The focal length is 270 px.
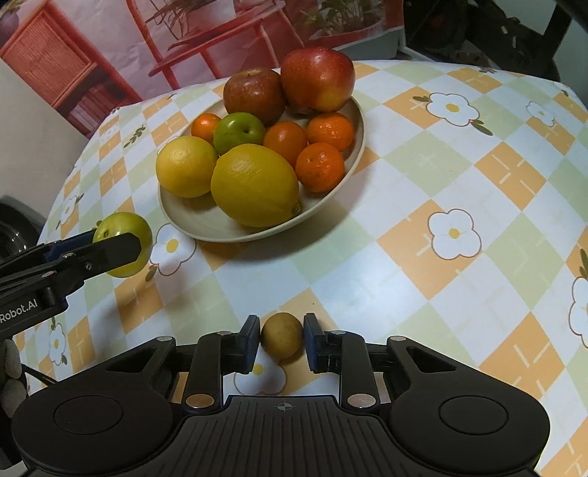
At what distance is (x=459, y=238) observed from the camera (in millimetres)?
159

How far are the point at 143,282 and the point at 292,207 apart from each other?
0.157 m

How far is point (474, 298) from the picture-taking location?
0.465 ft

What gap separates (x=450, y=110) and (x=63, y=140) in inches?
50.01

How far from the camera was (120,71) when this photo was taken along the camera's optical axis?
531 millimetres

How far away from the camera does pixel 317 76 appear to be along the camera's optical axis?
6.65 inches

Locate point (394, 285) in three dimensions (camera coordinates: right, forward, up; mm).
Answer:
(72, 164, -18)

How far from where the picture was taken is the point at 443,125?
195mm

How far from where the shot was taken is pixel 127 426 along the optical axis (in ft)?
0.140

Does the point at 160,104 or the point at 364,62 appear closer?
the point at 364,62

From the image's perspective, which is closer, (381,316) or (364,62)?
(381,316)

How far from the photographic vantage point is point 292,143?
0.645 feet

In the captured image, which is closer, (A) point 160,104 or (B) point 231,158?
(B) point 231,158

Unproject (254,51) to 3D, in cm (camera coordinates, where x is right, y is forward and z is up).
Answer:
(-8.5, 67.4, 63.5)

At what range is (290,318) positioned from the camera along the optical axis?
0.462 feet

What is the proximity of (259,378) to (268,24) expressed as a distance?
0.901m

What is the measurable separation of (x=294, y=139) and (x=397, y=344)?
0.166 meters

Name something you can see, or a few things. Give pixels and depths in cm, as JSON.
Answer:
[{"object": "small brown kiwi", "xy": [282, 334], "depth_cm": 13.4}, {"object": "green fruit", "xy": [239, 132], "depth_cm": 20.3}, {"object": "beige plate", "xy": [206, 229], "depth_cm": 21.9}]
